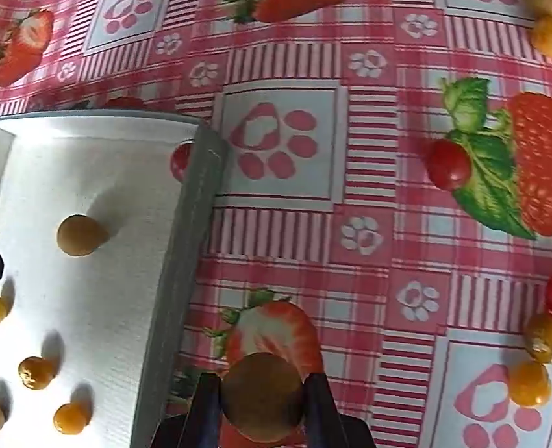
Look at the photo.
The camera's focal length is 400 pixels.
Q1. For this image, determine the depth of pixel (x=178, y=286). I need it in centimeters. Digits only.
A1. 18.7

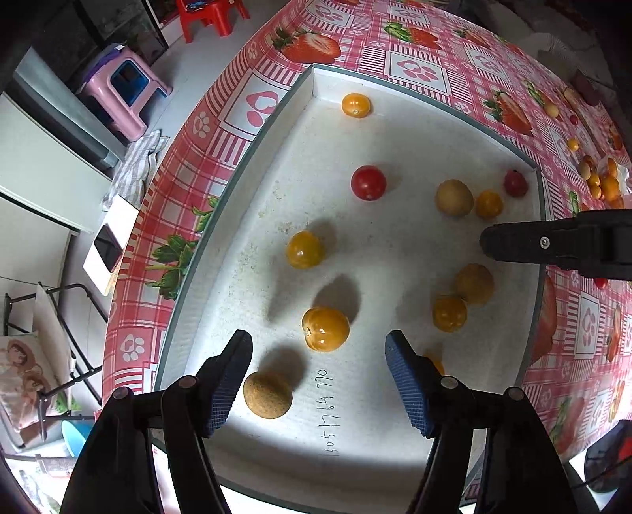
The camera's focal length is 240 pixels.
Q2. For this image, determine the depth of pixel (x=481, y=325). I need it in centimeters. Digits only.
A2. 14.0

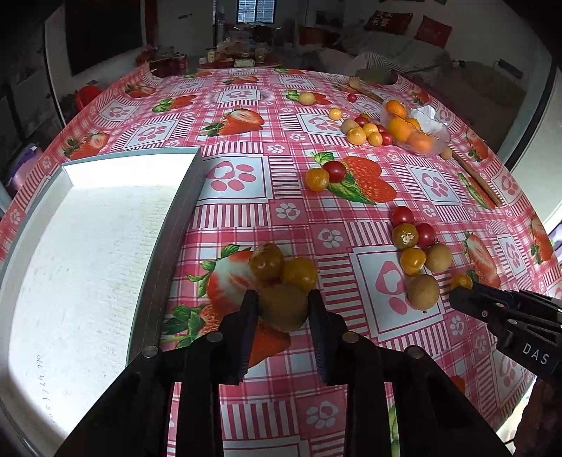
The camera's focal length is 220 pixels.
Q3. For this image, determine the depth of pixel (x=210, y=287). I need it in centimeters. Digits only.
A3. 13.3

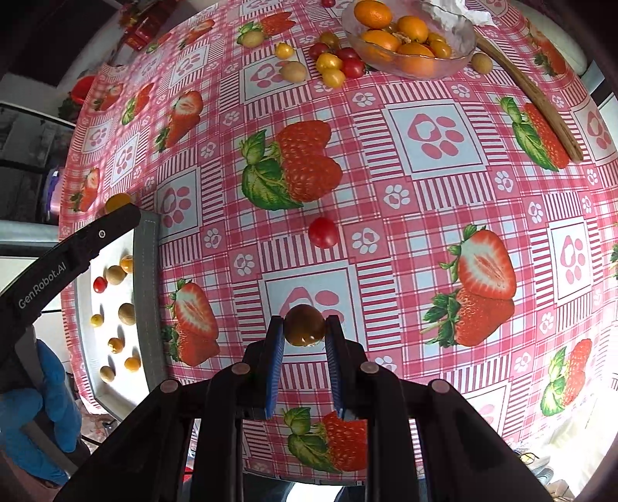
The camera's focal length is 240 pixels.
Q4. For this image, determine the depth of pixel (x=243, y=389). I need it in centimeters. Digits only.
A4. 7.1

